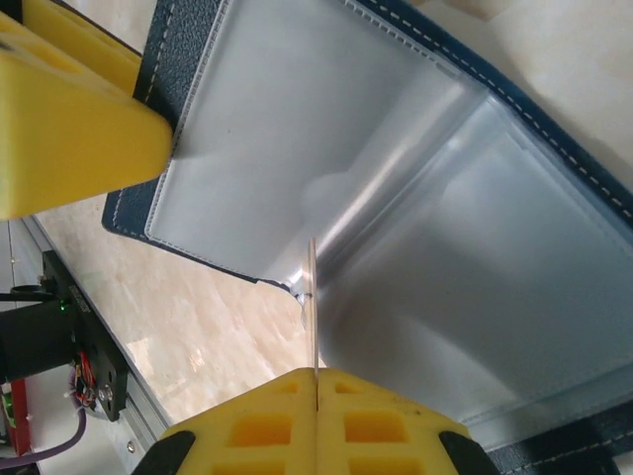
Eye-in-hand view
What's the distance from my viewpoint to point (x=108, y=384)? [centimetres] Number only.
33.0
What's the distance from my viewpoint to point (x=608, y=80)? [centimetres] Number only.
8.2
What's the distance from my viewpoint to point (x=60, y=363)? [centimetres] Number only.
35.5
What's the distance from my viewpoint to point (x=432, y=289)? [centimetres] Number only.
11.8
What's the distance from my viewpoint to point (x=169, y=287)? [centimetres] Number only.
24.1
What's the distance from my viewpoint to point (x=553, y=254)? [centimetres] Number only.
9.5
